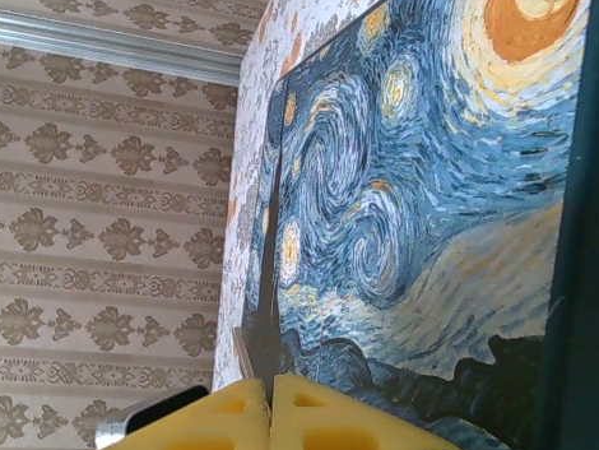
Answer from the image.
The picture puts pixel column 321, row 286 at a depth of 5.1 in.
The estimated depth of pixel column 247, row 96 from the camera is 27.7 in.
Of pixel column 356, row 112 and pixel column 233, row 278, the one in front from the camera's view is pixel column 356, row 112.
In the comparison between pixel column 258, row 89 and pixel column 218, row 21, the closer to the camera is pixel column 258, row 89.
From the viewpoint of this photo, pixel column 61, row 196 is 30.3 in away.
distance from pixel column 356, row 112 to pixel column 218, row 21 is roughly 28.2 in
